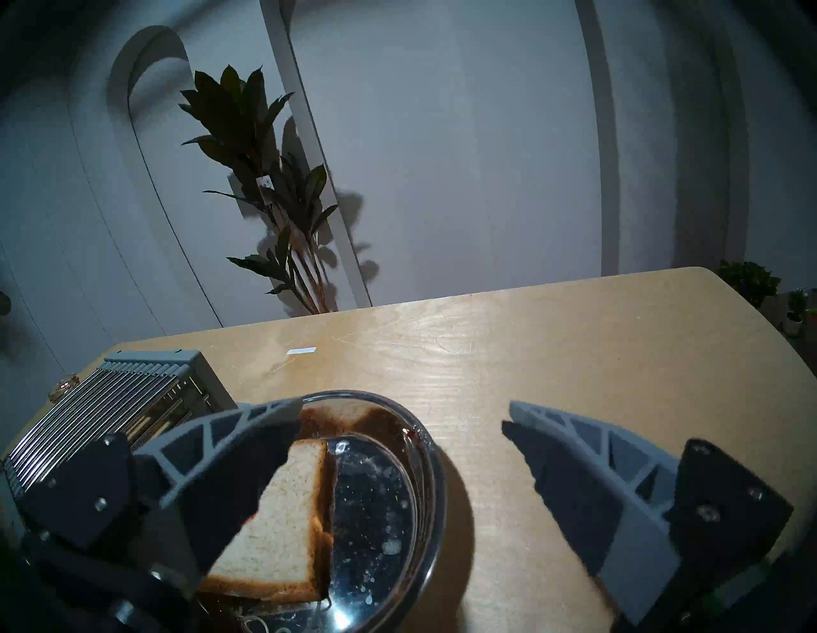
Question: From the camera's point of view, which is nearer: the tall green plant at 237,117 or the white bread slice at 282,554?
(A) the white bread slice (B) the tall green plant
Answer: (A)

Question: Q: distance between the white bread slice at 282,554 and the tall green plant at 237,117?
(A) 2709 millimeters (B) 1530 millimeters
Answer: (B)

